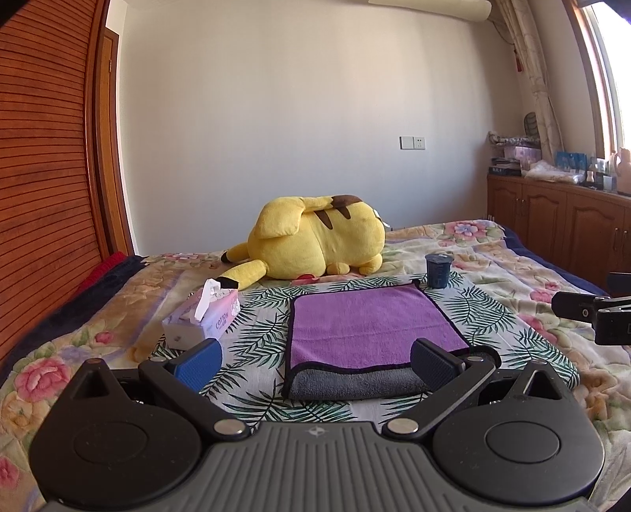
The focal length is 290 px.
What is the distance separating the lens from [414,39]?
4.520 ft

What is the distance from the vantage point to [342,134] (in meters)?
1.593

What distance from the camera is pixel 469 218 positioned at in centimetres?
180.6

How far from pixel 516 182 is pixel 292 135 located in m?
1.370

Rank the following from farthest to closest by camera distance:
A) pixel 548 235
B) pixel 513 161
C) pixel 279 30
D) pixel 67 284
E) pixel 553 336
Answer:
pixel 513 161
pixel 279 30
pixel 548 235
pixel 67 284
pixel 553 336

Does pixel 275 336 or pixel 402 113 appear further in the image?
pixel 402 113

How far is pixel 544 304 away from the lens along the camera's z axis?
503 millimetres

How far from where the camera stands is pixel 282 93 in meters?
1.484

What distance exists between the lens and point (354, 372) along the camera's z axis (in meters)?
0.354

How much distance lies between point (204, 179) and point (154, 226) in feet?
1.547

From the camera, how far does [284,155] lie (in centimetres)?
161.4

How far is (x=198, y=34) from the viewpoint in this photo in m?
1.276

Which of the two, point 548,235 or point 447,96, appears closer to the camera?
point 548,235

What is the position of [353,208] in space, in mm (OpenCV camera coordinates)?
(95, -176, 784)

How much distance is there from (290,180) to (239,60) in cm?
84.8

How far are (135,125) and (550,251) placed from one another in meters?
2.567

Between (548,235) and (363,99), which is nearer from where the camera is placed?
(548,235)

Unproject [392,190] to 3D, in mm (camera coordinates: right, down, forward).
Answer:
(453, -511, 1724)

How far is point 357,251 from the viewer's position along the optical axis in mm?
777

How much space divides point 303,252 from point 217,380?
1.437ft

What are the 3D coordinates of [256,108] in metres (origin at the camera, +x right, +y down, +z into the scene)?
(-0.365, -0.962, 1.503)

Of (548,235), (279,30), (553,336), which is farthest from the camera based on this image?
(279,30)

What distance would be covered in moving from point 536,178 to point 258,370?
1.649 meters
